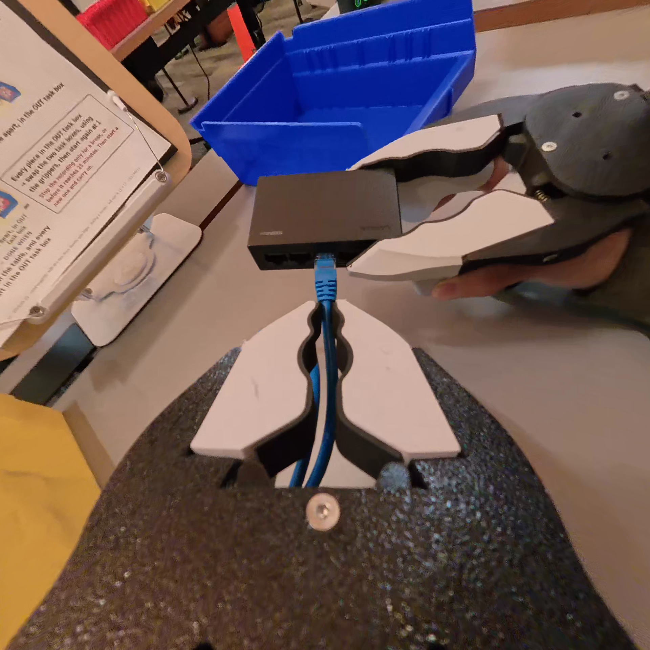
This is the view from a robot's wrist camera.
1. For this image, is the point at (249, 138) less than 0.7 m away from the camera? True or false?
true
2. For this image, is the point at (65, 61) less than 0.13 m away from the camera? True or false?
false
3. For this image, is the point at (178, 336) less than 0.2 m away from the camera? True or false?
false
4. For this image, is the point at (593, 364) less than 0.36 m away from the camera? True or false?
true
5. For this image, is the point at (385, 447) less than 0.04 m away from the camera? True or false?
false
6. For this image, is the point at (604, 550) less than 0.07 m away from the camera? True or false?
false
